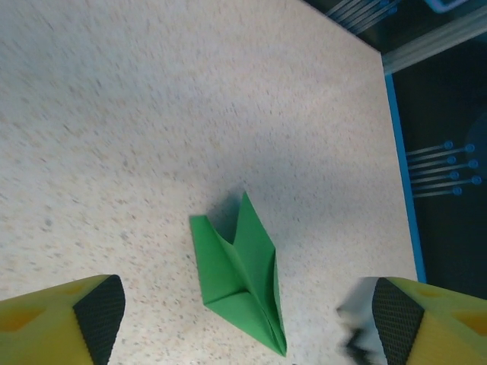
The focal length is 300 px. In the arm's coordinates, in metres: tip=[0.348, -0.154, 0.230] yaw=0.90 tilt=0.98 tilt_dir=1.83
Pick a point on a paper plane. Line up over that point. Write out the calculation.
Paper plane: at (240, 274)
Spot straight below the gripper: (82, 269)
Error right in the picture ≈ 0.168 m
Error up in the picture ≈ -0.007 m
Picture right, in the arm's axes = (cos(yaw), sin(yaw)) = (cos(0.90), sin(0.90)) = (0.622, 0.783)
Picture up, in the arm's axes = (-sin(yaw), cos(yaw)) = (-0.783, 0.622)
Move = error right × picture right + error up × picture up = 0.168 × (0.622, 0.783) + (-0.007) × (-0.783, 0.622) = (0.110, 0.127) m
New position = tip + move = (0.348, -0.154) + (0.110, 0.127) = (0.458, -0.027) m
Distance to move = √(0.110² + 0.127²) = 0.168 m
Lined up to begin with (within 0.02 m)? 0.168 ≥ 0.02, so no
